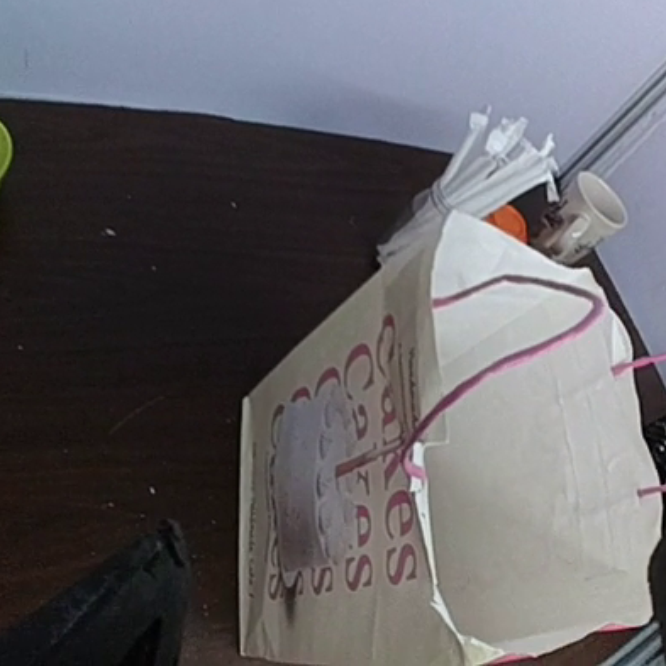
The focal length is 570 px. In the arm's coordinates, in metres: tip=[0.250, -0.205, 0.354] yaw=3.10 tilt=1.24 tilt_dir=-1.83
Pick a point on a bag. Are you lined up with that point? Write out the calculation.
Bag: pixel (517, 539)
Going straight down, the gripper lands at: (163, 639)
Error right in the picture ≈ 0.156 m
Error up in the picture ≈ 0.065 m
Picture right, in the arm's axes = (cos(yaw), sin(yaw)) = (cos(3.10), sin(3.10)) = (-0.999, 0.042)
Picture up, in the arm's axes = (-sin(yaw), cos(yaw)) = (-0.042, -0.999)
Move = error right × picture right + error up × picture up = 0.156 × (-0.999, 0.042) + 0.065 × (-0.042, -0.999) = (-0.159, -0.058) m
Goal = tip + move = (0.250, -0.205) + (-0.159, -0.058) = (0.091, -0.263) m
Length of the move = √((-0.159)² + (-0.058)²) = 0.169 m
Lined up (within 0.02 m)? 0.169 ≥ 0.02, so no
